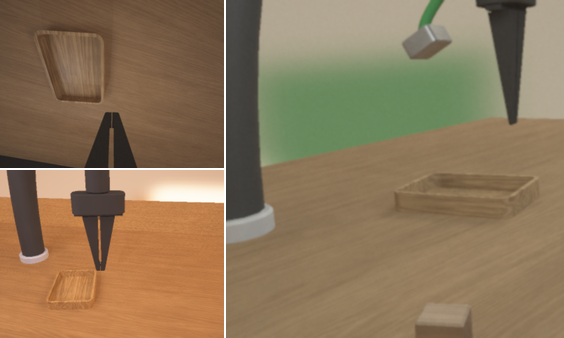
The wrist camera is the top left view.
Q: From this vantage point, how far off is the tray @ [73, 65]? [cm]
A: It's 16.6 centimetres away.
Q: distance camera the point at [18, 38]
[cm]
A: It's roughly 14.9 centimetres from the lens.
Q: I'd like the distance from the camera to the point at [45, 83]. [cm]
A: Its depth is about 19.1 centimetres.
